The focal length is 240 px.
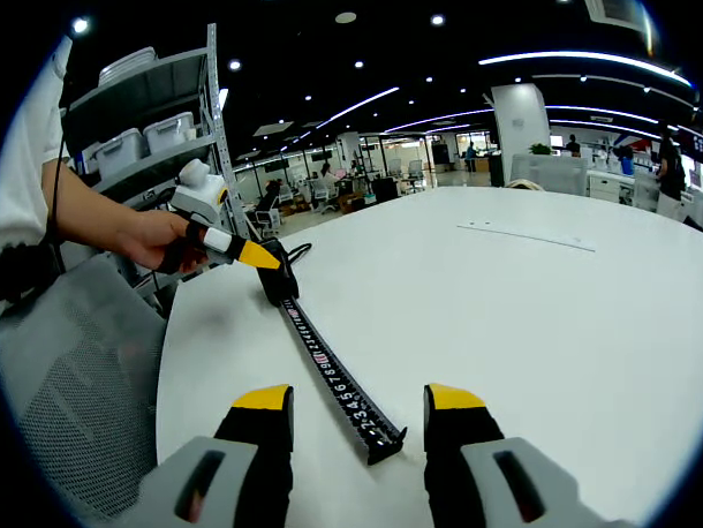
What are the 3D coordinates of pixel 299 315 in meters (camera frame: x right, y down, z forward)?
(-0.060, 0.058, 0.272)

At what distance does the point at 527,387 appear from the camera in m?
0.121

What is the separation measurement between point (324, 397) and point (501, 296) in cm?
20.3

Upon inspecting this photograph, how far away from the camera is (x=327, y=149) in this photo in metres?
5.379

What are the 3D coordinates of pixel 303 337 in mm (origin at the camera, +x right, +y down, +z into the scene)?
(-46, 70, 224)

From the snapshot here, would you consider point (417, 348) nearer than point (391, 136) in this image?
Yes

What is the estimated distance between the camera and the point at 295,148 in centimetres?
524.5

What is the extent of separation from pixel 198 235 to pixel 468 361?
31.4 cm

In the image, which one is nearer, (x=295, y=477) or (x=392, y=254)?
(x=295, y=477)

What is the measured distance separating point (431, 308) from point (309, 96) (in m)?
4.930

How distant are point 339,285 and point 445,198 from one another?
614 millimetres

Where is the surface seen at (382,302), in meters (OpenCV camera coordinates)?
(0.035, 0.044, 0.276)

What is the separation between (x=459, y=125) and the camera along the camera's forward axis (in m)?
4.826

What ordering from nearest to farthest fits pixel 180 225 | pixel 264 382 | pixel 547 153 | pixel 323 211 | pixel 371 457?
pixel 371 457 → pixel 264 382 → pixel 180 225 → pixel 547 153 → pixel 323 211

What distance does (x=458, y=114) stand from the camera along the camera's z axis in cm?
470.6

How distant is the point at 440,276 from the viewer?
0.300 meters

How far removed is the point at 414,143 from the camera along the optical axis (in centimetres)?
517.4

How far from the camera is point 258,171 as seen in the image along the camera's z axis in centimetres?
509.1

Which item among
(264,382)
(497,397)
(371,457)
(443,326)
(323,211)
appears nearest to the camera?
(371,457)

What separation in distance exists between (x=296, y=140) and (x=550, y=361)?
19.900ft

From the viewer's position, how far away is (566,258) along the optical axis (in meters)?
0.253

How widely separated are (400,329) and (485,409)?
0.151 metres

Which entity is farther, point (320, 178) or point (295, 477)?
point (320, 178)
